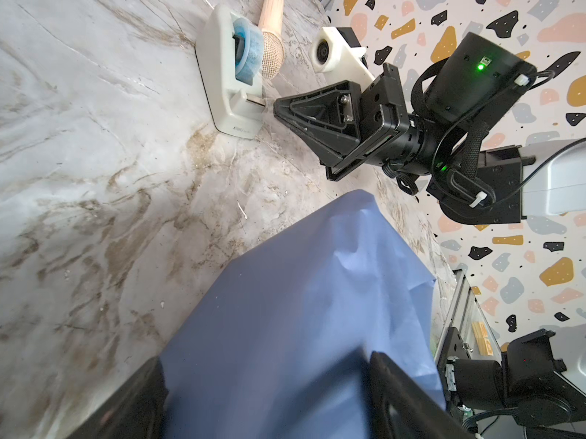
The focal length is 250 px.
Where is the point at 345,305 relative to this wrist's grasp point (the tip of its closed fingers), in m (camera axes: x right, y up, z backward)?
(0.030, 0.025, -0.002)

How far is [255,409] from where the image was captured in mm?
68

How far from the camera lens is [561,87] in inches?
20.01

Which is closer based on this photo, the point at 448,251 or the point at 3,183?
the point at 3,183

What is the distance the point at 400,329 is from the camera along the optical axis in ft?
0.35

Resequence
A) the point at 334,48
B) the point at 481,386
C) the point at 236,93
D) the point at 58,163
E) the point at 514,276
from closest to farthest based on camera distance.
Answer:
the point at 58,163 → the point at 236,93 → the point at 334,48 → the point at 481,386 → the point at 514,276

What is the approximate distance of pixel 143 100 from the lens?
210mm

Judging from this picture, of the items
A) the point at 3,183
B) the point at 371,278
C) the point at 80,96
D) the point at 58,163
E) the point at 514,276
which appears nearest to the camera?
the point at 371,278

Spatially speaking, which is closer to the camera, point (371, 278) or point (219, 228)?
point (371, 278)

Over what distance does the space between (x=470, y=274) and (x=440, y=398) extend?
2.192 feet

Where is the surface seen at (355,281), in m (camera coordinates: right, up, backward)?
(0.024, -0.023, -0.100)

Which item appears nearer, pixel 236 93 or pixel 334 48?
pixel 236 93

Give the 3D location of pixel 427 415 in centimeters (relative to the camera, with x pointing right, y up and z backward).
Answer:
(3.4, -4.7, -6.5)

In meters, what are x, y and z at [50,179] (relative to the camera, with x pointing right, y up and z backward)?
(-0.157, 0.024, -0.144)

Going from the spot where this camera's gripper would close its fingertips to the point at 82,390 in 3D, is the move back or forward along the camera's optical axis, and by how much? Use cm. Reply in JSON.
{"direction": "forward", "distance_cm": 3.1}

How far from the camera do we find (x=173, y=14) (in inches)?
10.78

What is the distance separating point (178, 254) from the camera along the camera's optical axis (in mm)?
185

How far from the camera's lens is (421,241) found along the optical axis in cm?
54.0

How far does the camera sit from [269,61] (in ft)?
1.01

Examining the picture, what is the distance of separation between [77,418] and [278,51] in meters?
0.37

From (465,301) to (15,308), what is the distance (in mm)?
728

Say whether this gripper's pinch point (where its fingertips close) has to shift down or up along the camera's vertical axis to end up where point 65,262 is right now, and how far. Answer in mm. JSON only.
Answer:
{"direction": "up", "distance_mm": 31}

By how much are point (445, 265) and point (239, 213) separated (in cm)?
54.1

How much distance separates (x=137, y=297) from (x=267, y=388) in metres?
0.13

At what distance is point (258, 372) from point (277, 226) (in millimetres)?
200

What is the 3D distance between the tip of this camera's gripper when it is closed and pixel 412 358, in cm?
6.1

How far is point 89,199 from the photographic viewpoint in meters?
0.15
